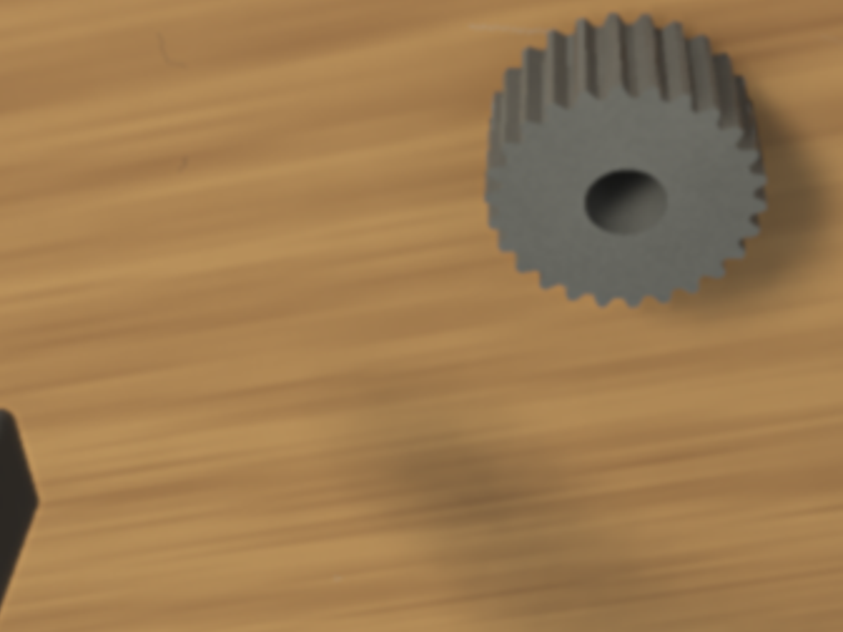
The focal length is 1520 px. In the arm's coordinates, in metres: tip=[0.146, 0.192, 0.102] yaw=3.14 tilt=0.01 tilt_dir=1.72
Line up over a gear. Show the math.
Gear: pixel (615, 124)
Spot straight below the gripper: (568, 233)
Gap right in the picture ≈ 0.005 m
Gap up in the picture ≈ 0.014 m
Picture right, in the arm's axes = (cos(yaw), sin(yaw)) = (cos(3.14), sin(3.14)) = (-1.000, 0.002)
Picture up, in the arm's axes = (-sin(yaw), cos(yaw)) = (-0.002, -1.000)
Move = gap right * picture right + gap up * picture up = 0.005 * (-1.000, 0.002) + 0.014 * (-0.002, -1.000) = (-0.005, -0.014) m
Goal = tip + move = (0.146, 0.192) + (-0.005, -0.014) = (0.141, 0.178) m
Length of the move = sqrt((-0.005)^2 + (-0.014)^2) = 0.015 m
Lined up already (within 0.02 m)? 0.015 < 0.02, so yes
